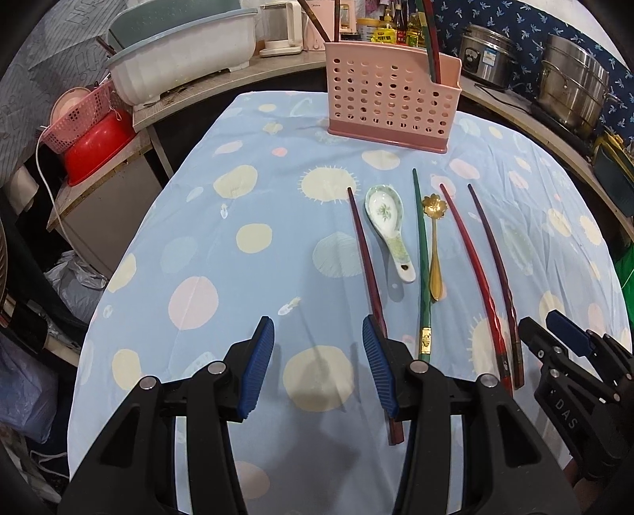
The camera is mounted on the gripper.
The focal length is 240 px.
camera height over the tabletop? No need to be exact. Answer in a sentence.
The lens's height over the tabletop is 17 cm.
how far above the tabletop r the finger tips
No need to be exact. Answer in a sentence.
The tool tip's height over the tabletop is 4 cm.
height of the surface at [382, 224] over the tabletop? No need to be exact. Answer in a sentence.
Measured up from the tabletop, the surface at [382, 224] is at 0 cm.
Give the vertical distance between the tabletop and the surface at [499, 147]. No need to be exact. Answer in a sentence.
The surface at [499, 147] is 2 cm above the tabletop.
